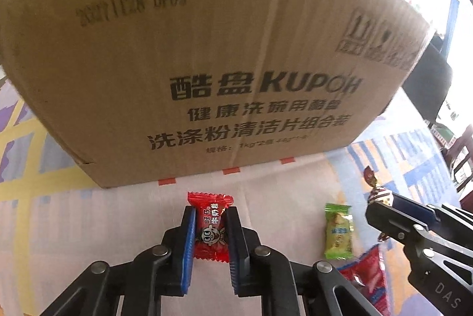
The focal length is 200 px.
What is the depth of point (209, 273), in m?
0.120
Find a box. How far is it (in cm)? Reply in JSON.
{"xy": [162, 57], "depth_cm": 6.1}
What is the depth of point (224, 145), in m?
0.122
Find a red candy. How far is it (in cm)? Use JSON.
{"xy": [212, 236], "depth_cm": 10.9}
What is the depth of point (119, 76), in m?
0.063
